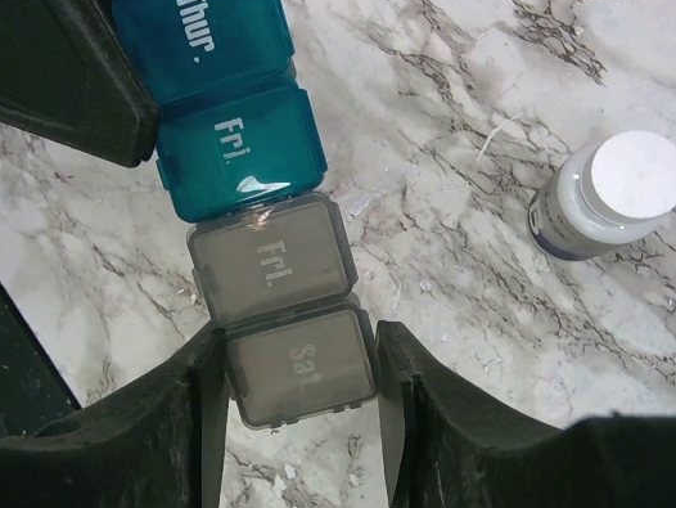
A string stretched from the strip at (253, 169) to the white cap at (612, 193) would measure 0.161 m.
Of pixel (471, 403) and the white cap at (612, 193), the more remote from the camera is the white cap at (612, 193).
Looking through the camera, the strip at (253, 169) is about 0.123 m away.
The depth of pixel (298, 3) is 0.339 m.
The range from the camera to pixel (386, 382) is 0.127 m.
